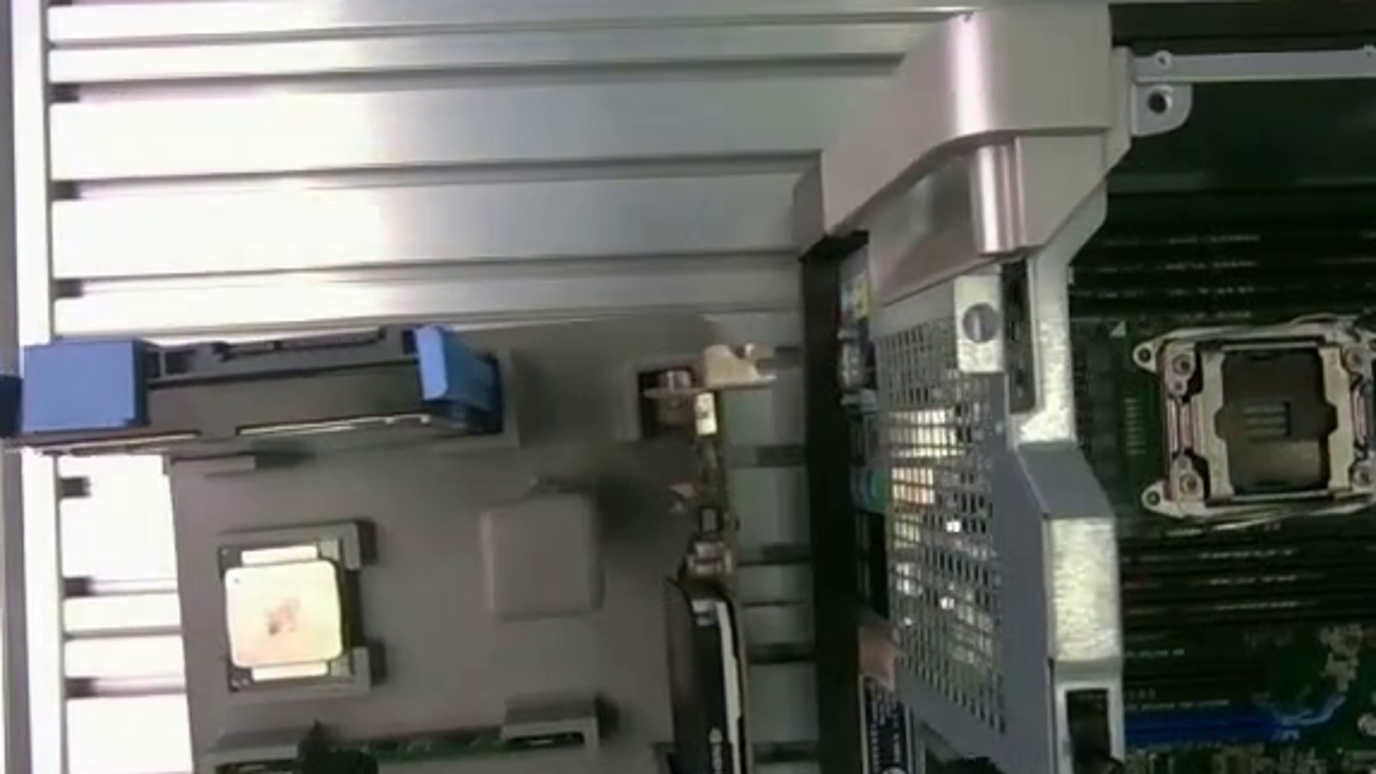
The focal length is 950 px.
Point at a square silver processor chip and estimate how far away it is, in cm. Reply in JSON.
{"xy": [286, 602], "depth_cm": 35.5}
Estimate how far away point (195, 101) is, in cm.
38.2
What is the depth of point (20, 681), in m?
0.38
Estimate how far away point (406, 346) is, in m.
0.23
